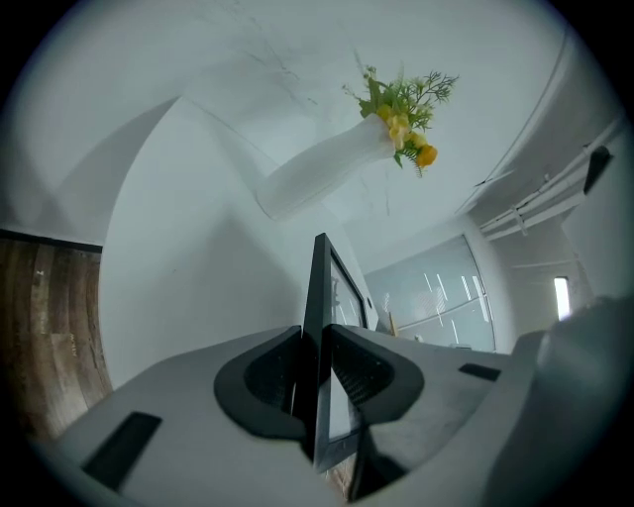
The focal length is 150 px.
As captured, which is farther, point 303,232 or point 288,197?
point 303,232

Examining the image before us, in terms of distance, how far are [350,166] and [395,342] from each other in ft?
0.738

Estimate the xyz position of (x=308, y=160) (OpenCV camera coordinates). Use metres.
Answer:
(-0.013, -0.138, 0.201)

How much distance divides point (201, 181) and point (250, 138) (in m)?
0.204

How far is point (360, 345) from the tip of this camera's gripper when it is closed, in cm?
4.4

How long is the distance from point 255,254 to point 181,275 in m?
0.094

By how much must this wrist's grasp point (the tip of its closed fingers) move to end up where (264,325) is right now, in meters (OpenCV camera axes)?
(-0.069, 0.028, 0.046)

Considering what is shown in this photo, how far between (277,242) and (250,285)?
0.323ft

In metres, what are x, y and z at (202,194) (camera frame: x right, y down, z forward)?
(-0.133, -0.069, 0.142)

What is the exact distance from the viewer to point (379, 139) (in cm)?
17.6

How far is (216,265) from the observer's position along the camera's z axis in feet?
0.435

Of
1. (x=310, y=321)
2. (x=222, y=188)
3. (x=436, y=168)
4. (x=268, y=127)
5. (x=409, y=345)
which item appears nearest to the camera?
(x=409, y=345)

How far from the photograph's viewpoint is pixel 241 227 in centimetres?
18.1

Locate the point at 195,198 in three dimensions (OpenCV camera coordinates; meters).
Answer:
(-0.134, -0.061, 0.133)

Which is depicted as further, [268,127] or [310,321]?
[268,127]

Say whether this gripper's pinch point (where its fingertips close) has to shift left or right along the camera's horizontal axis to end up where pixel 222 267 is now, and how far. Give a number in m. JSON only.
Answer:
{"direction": "left", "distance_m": 0.105}

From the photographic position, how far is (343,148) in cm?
18.9

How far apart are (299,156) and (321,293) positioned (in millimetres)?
205

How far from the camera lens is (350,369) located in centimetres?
7.5

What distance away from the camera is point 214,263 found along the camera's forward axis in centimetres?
13.1

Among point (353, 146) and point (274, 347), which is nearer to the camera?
point (274, 347)

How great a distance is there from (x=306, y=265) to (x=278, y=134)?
0.304 meters

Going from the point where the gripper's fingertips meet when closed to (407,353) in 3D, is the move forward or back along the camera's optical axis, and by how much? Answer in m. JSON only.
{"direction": "back", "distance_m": 0.055}

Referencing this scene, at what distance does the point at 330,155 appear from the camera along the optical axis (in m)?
0.194

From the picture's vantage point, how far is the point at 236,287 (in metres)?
0.144

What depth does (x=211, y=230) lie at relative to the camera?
0.140 m

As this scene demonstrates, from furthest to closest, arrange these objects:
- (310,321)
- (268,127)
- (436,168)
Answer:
1. (436,168)
2. (268,127)
3. (310,321)
